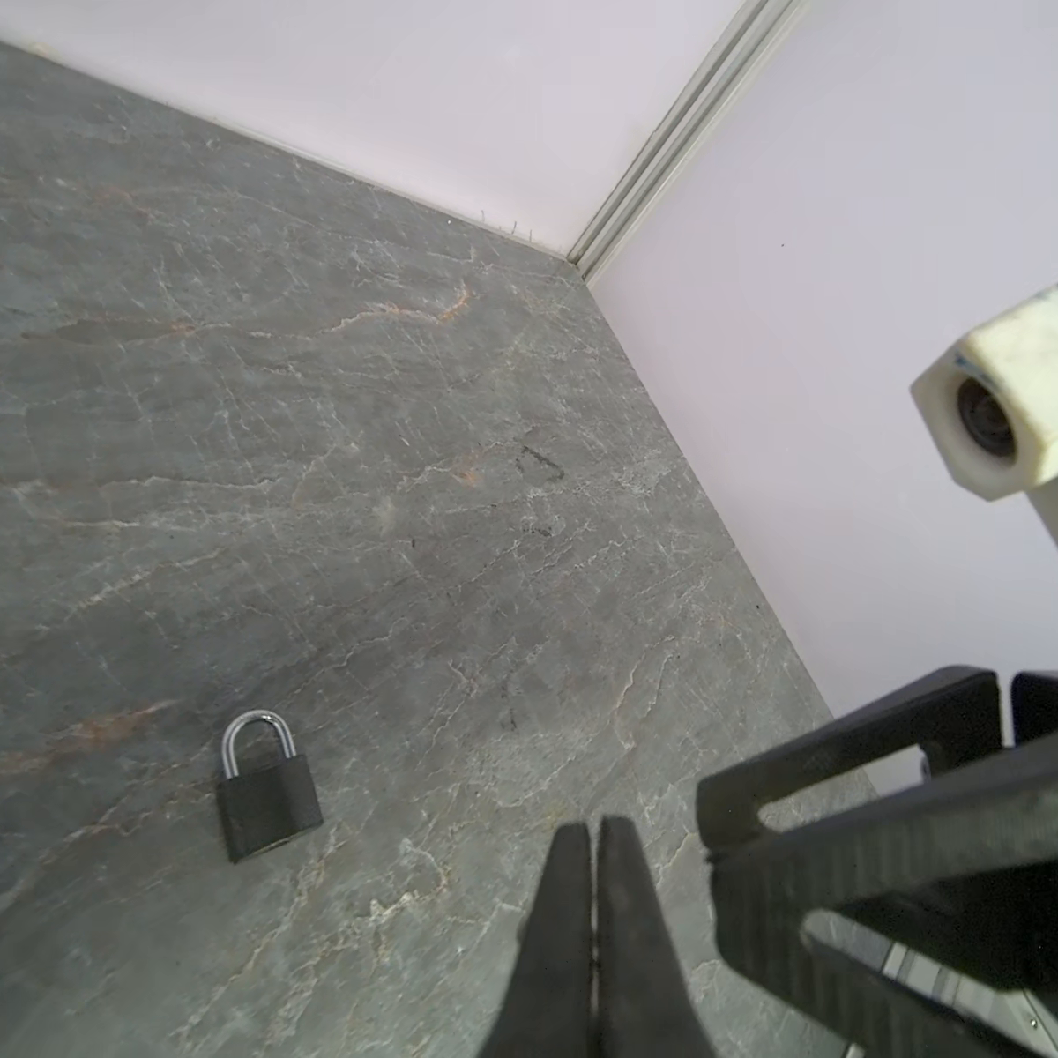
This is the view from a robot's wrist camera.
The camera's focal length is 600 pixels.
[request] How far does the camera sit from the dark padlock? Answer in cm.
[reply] Approx. 23.0cm.
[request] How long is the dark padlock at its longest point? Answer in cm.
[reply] Approx. 5.1cm.
